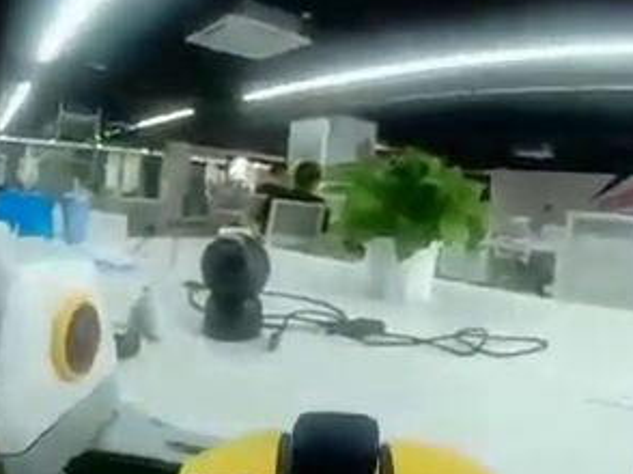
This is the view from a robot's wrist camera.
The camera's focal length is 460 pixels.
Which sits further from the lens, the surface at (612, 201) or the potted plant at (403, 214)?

surface at (612, 201)

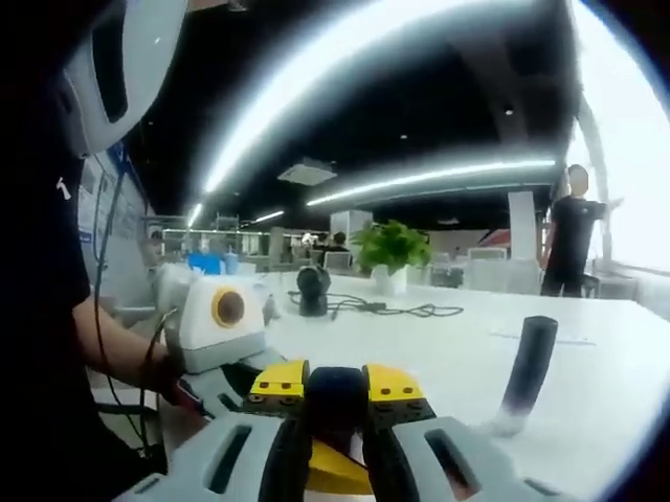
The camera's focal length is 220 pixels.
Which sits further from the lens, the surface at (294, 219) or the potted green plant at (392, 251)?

surface at (294, 219)

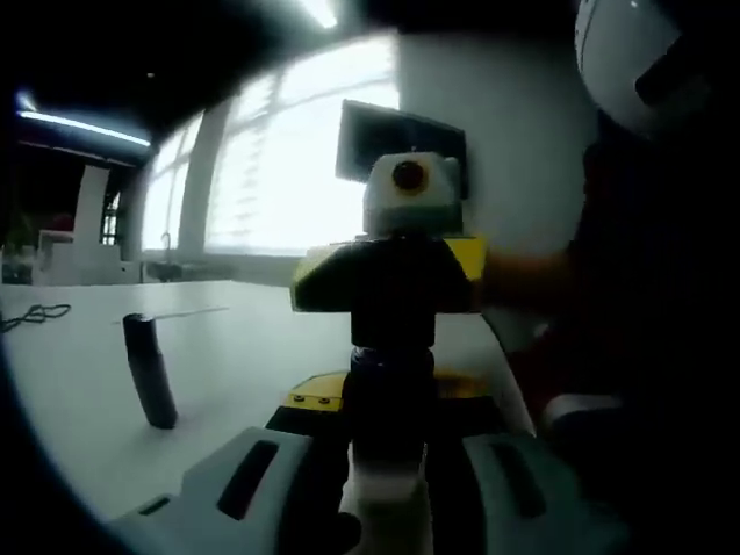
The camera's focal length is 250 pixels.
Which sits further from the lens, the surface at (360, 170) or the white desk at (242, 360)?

surface at (360, 170)

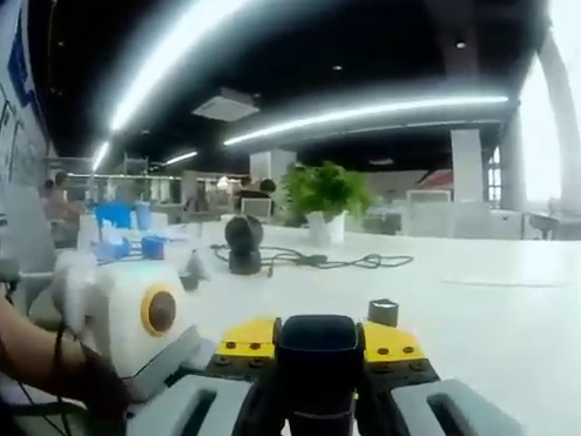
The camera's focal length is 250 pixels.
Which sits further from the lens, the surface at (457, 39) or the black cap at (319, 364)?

surface at (457, 39)

